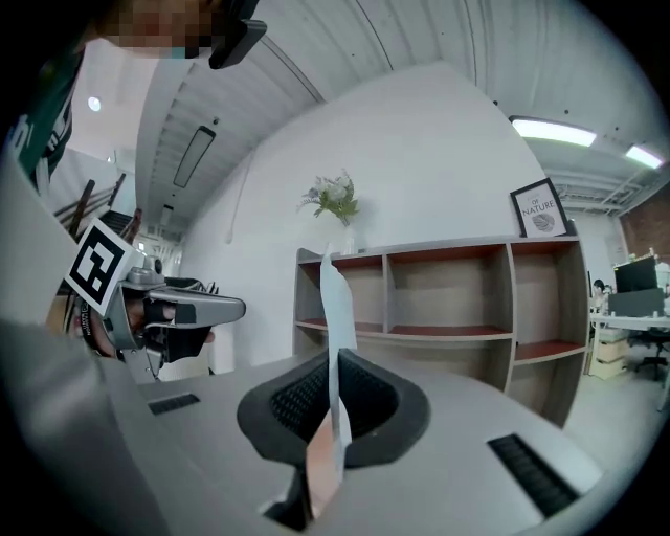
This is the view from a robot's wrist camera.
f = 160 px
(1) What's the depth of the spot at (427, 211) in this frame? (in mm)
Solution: Roughly 499 millimetres.
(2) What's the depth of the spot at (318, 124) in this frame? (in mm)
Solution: Roughly 948 millimetres.
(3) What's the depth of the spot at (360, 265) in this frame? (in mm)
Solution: Roughly 552 millimetres.
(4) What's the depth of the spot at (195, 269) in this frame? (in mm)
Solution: Roughly 1800 millimetres.
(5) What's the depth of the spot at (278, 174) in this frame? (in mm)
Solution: Roughly 1036 millimetres.
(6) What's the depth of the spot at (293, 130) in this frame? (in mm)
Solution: Roughly 1129 millimetres.
